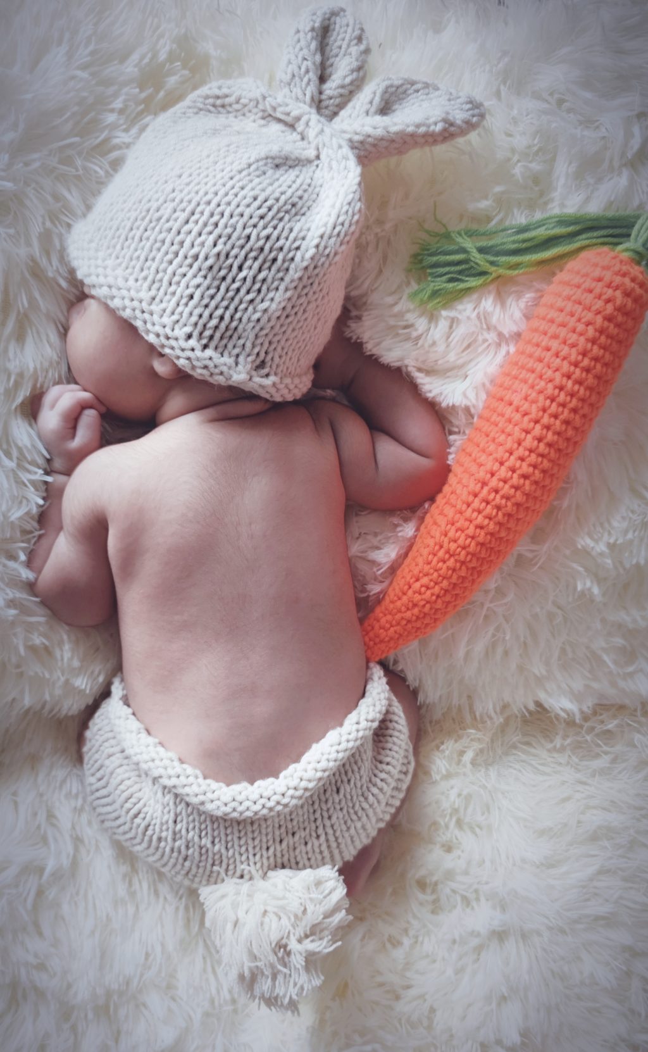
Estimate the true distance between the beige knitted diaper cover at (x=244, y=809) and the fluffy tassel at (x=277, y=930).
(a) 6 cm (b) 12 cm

a

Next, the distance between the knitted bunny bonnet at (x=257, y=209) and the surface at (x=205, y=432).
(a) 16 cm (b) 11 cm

b

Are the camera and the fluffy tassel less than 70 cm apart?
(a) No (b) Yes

b

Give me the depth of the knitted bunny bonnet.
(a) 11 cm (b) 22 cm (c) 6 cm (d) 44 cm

d

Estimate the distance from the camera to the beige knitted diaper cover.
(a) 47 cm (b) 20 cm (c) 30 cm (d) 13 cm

a

